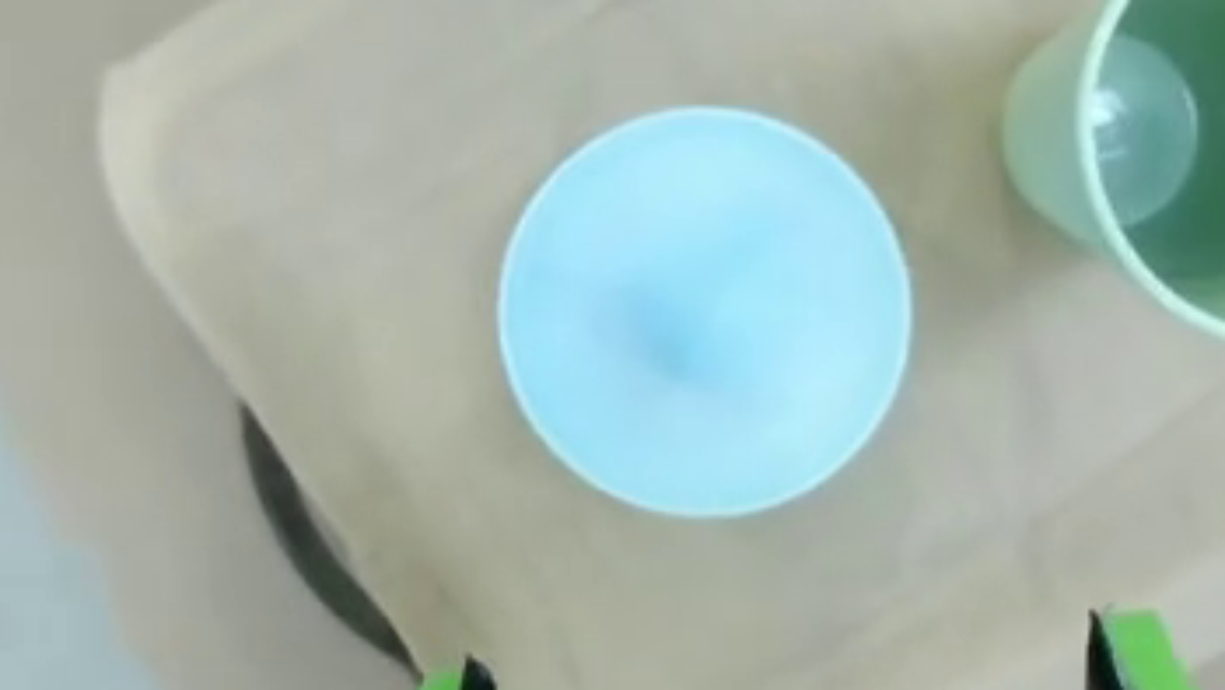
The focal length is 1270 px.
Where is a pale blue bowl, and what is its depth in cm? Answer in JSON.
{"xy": [705, 281], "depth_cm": 36.2}
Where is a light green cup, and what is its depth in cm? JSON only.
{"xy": [1202, 138], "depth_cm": 36.7}
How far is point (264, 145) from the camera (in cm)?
37.4
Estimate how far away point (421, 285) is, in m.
0.38
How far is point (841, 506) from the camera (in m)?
0.40
